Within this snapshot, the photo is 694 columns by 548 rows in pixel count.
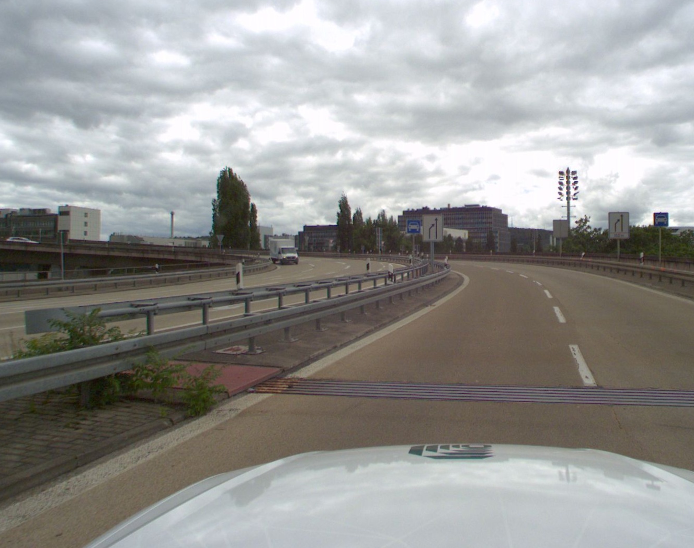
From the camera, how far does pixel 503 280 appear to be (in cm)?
2753

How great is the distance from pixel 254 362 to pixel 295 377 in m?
0.96

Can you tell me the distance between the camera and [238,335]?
7347 mm

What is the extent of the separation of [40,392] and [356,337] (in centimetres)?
592

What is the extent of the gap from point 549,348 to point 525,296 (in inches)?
399

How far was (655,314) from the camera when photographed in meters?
11.4

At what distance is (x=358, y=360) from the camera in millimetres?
7914

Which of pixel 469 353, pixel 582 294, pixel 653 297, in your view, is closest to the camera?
pixel 469 353

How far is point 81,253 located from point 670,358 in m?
93.6

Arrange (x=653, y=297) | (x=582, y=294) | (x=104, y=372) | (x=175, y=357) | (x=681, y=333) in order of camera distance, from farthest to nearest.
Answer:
(x=582, y=294) → (x=653, y=297) → (x=681, y=333) → (x=175, y=357) → (x=104, y=372)

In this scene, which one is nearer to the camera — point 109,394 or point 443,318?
point 109,394

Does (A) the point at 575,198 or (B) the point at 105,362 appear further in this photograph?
(A) the point at 575,198

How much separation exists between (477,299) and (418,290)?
2785 mm

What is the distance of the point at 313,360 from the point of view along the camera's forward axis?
8018 mm

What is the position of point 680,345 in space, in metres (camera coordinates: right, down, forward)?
(5.66, 1.22, 7.78)

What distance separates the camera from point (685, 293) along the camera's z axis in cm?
1490

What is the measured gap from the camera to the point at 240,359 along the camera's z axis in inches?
318

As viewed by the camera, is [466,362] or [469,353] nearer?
[466,362]

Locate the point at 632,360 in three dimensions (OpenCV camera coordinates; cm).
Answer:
(422, 128, 691)

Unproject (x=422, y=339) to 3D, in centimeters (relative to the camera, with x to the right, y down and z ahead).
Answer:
(148, 122, 950)

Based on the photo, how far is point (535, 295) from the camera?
1756cm

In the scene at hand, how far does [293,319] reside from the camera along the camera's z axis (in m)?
8.85

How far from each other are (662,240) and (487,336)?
194ft
